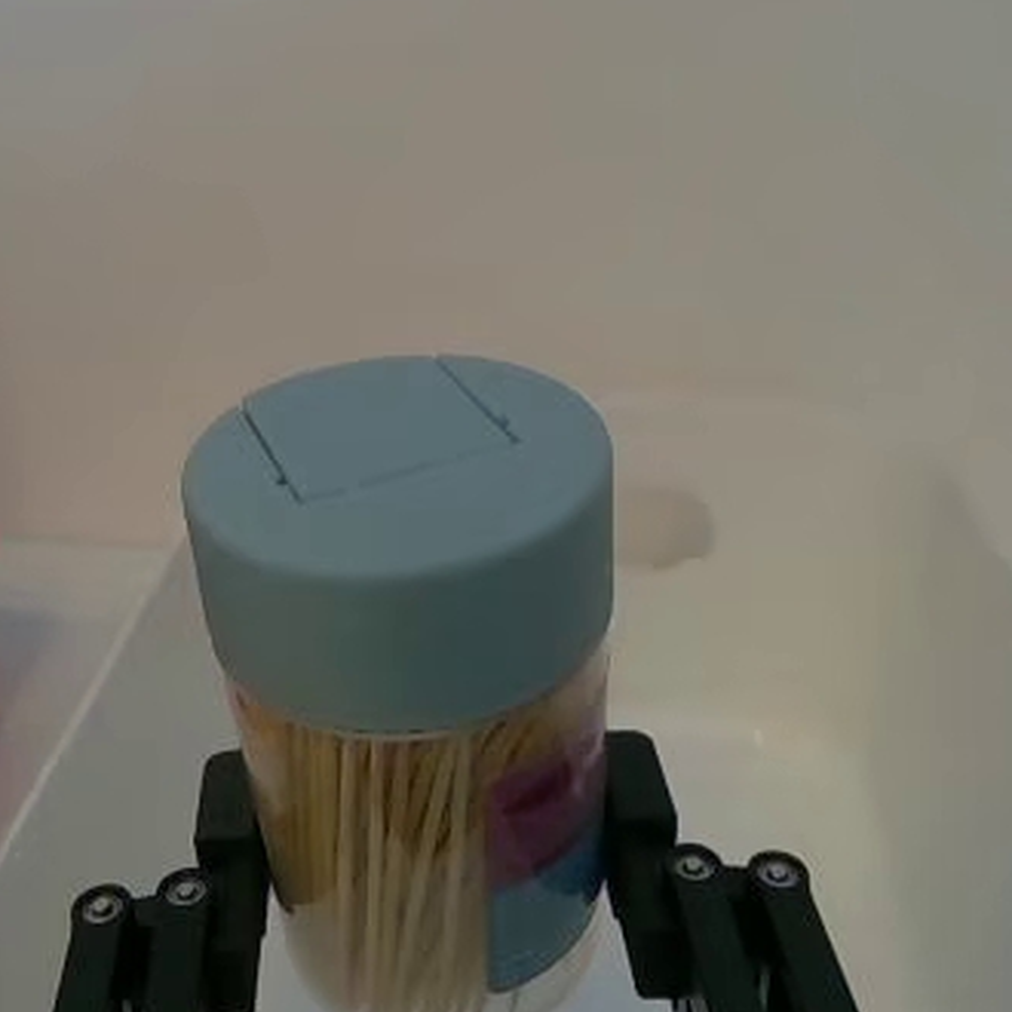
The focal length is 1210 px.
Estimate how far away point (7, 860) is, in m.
0.202
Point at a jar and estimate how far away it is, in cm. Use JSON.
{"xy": [397, 516], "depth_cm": 11.4}
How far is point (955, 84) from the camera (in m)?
0.370
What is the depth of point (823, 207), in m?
0.394
